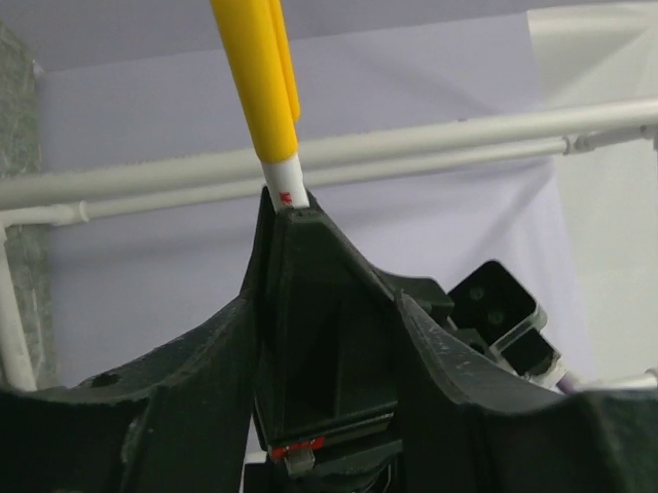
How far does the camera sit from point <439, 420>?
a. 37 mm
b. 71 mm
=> b
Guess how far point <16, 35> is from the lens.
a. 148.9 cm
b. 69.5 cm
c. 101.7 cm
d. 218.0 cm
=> b
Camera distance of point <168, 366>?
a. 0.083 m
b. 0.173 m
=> a
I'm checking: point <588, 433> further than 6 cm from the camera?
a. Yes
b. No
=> b
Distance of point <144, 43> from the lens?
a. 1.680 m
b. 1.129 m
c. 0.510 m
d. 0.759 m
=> d
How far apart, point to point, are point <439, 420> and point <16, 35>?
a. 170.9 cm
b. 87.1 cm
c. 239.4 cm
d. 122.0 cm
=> b
